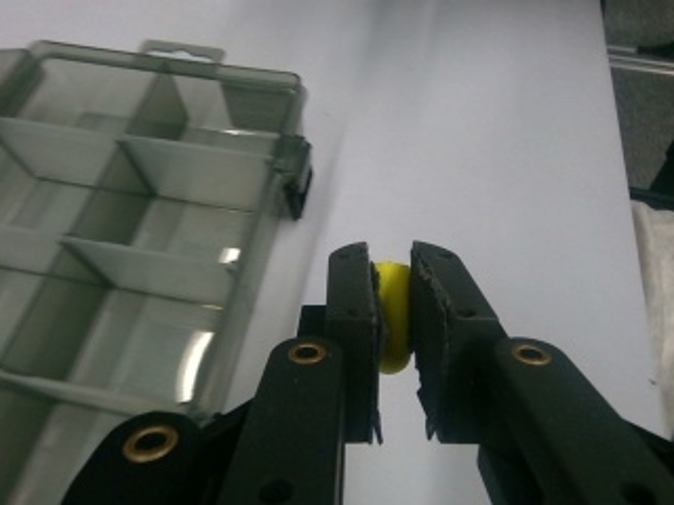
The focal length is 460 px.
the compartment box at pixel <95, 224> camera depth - 18.0 cm
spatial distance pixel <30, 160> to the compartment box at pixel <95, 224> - 6.8 cm
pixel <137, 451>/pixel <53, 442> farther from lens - pixel <53, 442>
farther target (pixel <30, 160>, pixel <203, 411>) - pixel <30, 160>
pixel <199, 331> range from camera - 19.0 cm
